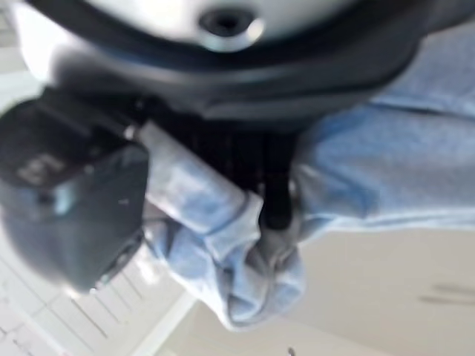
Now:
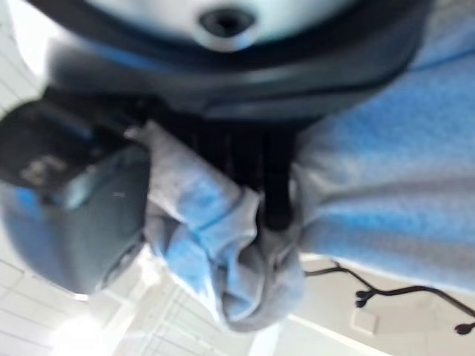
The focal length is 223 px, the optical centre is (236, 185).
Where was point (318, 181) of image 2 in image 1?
moved
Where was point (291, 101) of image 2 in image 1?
on the gripper
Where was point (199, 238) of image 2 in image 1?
moved
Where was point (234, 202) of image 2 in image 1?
moved
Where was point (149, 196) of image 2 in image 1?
moved
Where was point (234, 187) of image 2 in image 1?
moved
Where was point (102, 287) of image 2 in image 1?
moved
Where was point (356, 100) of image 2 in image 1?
on the gripper
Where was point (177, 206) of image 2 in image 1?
moved
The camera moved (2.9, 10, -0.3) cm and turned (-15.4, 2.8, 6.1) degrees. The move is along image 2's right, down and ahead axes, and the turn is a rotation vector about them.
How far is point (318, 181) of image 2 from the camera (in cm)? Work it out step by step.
Same point in image 1: it moved, so can't triangulate
Depth ≈ 8.3 cm
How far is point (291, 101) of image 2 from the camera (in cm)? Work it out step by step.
Same point in image 1: it moves with the camera, so can't triangulate
Depth ≈ 6.2 cm
